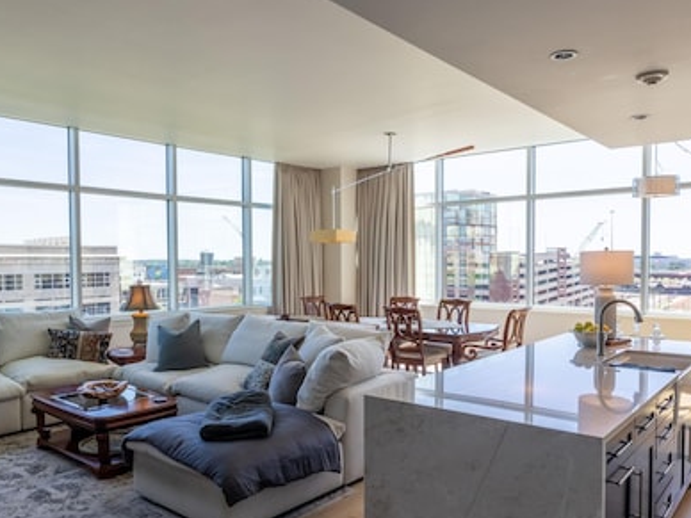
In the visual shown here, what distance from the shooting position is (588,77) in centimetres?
331

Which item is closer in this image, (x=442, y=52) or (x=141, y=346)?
(x=442, y=52)

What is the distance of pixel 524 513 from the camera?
2060mm

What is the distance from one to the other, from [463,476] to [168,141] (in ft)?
20.0

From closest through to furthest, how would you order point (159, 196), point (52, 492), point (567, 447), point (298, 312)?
point (567, 447) < point (52, 492) < point (159, 196) < point (298, 312)

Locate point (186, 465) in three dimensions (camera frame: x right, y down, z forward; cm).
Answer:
(-82, 106, 293)

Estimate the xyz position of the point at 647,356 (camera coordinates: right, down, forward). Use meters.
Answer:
(1.78, 0.58, 3.51)

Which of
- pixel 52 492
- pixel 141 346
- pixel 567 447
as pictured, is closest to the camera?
pixel 567 447

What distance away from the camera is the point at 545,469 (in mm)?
2022

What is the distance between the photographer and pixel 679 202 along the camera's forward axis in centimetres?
687

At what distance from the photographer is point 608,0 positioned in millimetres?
2378

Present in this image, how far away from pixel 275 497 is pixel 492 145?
5.62 m

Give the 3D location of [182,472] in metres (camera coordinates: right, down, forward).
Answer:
(-0.88, 1.15, 3.06)

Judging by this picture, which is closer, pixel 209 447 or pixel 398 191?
pixel 209 447

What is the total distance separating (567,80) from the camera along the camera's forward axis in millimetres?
3368

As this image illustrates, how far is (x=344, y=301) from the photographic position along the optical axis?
917 cm

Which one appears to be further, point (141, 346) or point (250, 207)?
point (250, 207)

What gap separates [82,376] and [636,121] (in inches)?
191

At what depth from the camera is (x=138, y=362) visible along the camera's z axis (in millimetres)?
5538

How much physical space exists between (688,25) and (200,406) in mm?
3757

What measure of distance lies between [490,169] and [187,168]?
4.16m

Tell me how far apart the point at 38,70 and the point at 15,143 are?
1.97 metres

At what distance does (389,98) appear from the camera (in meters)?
5.28
